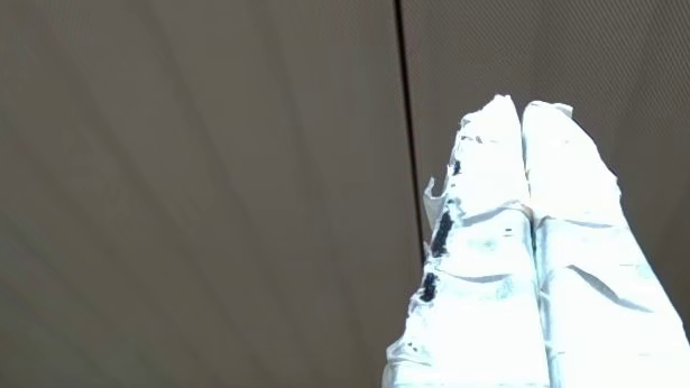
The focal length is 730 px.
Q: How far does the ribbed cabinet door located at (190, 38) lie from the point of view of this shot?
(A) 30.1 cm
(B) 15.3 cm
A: (A) 30.1 cm
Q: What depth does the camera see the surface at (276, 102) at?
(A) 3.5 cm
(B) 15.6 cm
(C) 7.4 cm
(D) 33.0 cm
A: (D) 33.0 cm
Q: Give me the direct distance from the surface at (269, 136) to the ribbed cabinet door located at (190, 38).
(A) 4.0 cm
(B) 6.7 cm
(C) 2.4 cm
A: (B) 6.7 cm
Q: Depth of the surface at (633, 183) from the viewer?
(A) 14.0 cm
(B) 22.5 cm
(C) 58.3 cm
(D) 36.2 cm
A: (D) 36.2 cm
